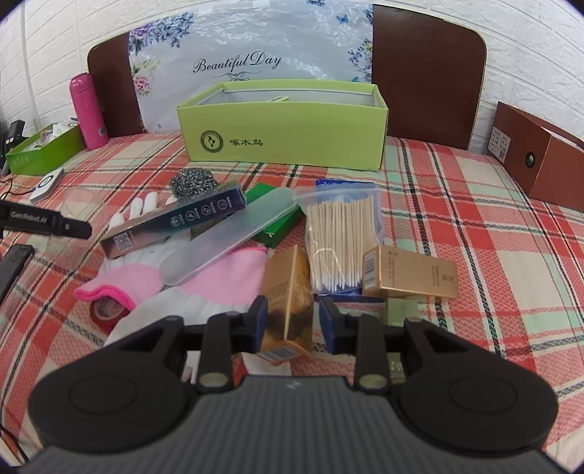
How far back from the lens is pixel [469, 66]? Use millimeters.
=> Maybe 332 millimeters.
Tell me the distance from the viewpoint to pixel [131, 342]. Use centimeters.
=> It's 6.9 centimeters away.
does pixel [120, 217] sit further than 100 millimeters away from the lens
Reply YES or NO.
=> YES.
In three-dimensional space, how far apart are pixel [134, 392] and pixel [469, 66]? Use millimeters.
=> Approximately 561 millimeters.
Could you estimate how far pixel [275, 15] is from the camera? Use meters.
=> The depth is 0.348 meters.
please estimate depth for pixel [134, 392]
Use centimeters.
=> 4.5 centimeters.
